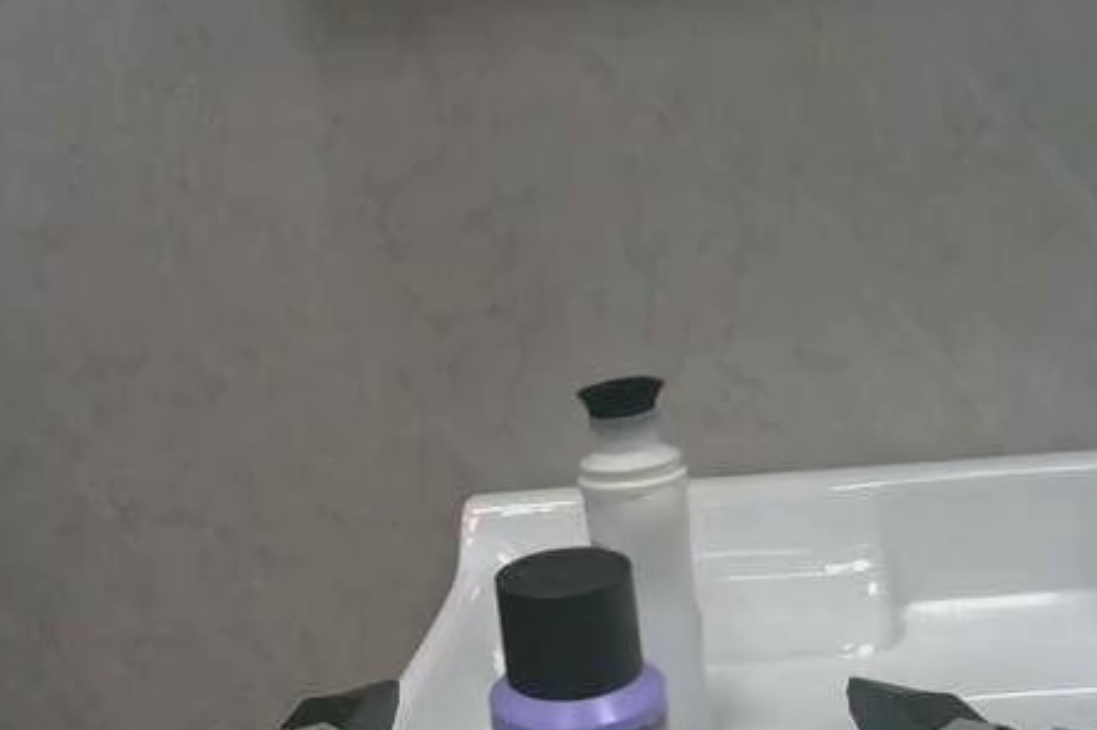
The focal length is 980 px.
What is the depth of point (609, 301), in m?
0.50
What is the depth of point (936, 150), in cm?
47.2
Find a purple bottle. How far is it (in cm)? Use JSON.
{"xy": [579, 703], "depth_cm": 23.2}
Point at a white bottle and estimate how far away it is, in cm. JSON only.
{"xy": [634, 475], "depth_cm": 34.6}
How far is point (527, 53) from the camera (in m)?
0.48
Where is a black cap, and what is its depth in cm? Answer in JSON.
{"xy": [567, 604], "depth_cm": 23.2}
